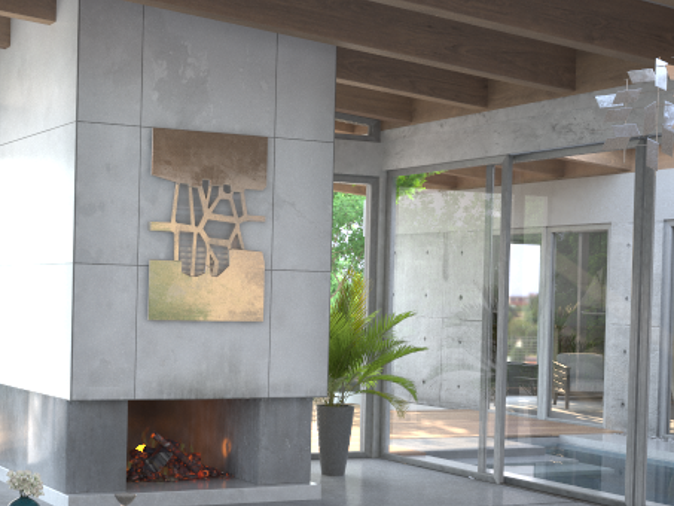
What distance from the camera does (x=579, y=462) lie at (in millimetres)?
10396

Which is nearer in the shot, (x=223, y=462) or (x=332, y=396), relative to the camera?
(x=223, y=462)

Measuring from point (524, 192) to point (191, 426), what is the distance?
3.36m

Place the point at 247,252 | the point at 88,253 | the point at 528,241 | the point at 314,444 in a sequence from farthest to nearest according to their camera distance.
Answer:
1. the point at 314,444
2. the point at 528,241
3. the point at 247,252
4. the point at 88,253

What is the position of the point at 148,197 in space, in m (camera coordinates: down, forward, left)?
(-0.39, 9.20, 1.32)

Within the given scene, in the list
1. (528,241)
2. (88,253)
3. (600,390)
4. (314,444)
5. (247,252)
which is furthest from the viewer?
(314,444)

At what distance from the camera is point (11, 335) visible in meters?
10.1

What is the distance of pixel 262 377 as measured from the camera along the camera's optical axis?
9.64 metres

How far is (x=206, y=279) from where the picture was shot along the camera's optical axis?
9382mm

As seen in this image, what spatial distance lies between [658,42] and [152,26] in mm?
3442

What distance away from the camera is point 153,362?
30.2 ft

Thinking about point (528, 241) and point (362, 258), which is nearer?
point (528, 241)

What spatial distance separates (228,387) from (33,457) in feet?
5.15

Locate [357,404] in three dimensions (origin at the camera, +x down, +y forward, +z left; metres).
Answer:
(1.44, 12.60, -0.20)

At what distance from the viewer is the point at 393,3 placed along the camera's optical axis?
8252 millimetres

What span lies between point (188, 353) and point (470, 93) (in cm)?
352

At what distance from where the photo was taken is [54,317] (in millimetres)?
9212

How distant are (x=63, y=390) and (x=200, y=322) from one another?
3.61 ft

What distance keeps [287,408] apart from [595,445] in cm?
238

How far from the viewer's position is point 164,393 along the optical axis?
30.3 ft

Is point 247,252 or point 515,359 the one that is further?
point 515,359

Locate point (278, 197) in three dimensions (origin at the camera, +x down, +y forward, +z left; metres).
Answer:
(-0.41, 9.74, 0.43)

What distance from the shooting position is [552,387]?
1070cm
